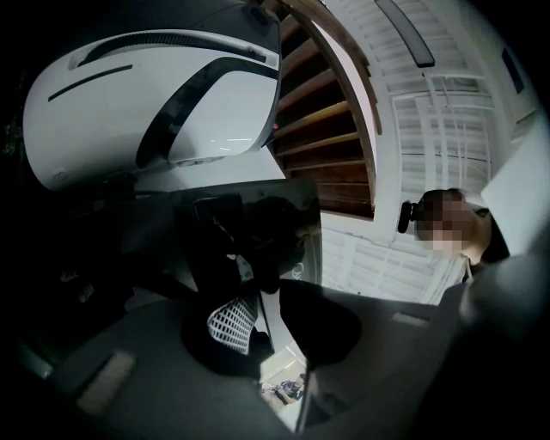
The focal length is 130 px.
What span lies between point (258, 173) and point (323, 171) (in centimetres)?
92.8

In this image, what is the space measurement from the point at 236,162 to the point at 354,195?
1625mm

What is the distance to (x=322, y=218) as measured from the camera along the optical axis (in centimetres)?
203.6

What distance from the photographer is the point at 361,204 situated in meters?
1.558

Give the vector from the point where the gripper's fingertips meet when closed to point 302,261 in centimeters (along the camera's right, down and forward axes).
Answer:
(2.2, -1.0, 1.6)

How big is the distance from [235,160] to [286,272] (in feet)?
5.908

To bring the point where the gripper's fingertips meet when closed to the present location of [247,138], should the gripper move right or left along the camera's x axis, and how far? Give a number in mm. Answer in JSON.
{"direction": "left", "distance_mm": 96}

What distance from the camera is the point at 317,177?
1.750 m

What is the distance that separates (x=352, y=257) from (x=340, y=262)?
0.358 meters

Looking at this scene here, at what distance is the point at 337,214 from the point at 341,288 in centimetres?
144.0

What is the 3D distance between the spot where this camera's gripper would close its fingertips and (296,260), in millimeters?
24

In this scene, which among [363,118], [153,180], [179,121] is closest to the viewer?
[179,121]

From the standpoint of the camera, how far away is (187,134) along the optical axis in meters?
0.284

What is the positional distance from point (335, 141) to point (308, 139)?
306 millimetres

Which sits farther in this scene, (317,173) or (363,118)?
(317,173)

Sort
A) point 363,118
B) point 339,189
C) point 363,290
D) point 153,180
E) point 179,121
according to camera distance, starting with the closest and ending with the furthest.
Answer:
point 179,121 < point 363,118 < point 153,180 < point 339,189 < point 363,290

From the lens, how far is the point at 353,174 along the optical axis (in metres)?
1.311

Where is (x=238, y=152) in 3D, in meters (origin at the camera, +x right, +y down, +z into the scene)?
(-0.137, -0.273, 0.490)

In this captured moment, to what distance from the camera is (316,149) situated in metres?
1.464

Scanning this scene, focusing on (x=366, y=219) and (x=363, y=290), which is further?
(x=363, y=290)

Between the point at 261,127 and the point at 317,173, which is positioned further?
the point at 317,173

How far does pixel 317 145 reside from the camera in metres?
1.335

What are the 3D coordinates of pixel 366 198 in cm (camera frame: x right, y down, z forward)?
(117.3, -25.0, 139.5)

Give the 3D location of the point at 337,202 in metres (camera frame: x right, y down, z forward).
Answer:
(1.020, -0.261, 1.893)

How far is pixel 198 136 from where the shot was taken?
1.008ft

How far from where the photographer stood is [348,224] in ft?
5.509

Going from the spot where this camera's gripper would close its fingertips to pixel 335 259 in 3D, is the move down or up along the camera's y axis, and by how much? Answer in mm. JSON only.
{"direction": "down", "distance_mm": 726}
